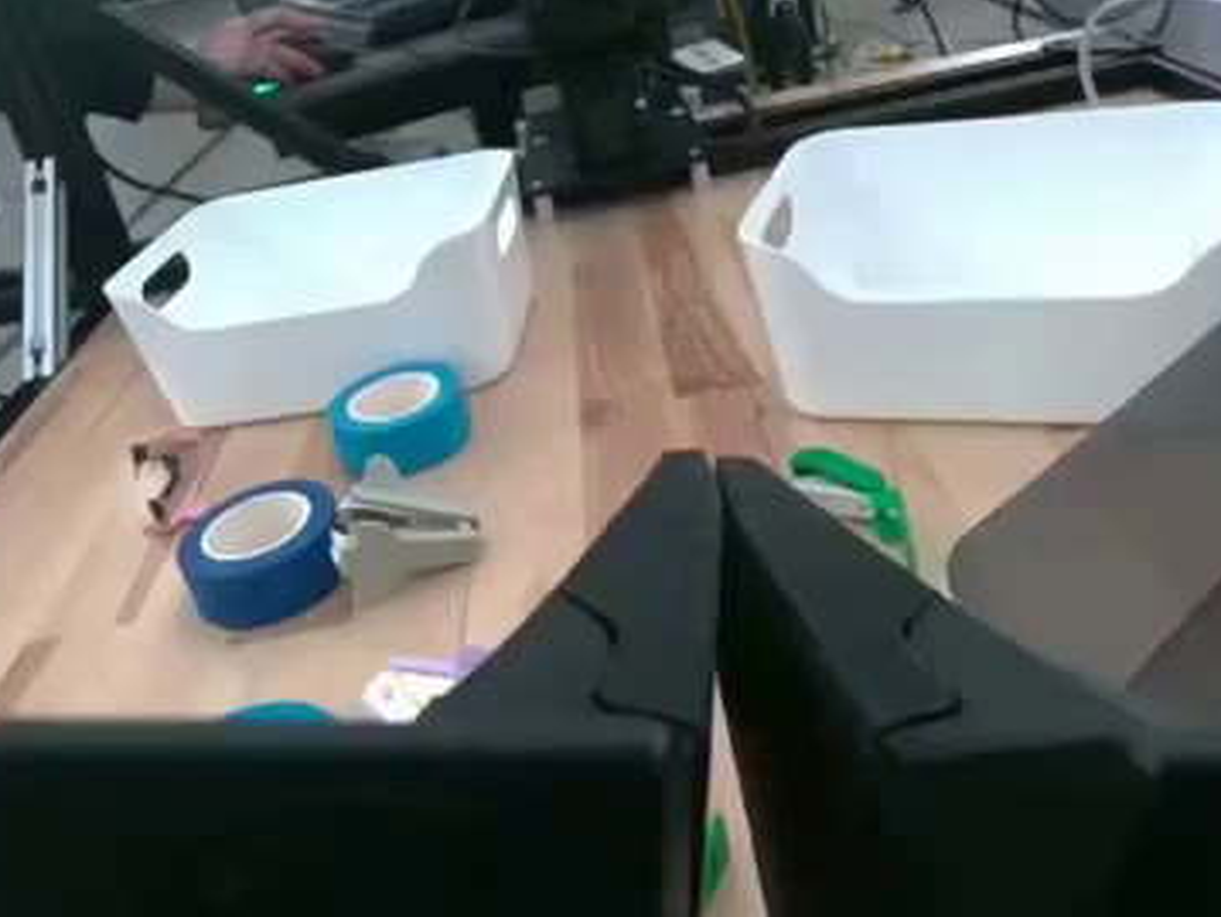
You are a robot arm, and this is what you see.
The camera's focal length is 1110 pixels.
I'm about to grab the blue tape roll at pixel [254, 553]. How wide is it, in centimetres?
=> 5.4 centimetres
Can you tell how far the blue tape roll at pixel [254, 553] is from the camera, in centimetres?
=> 40.8 centimetres
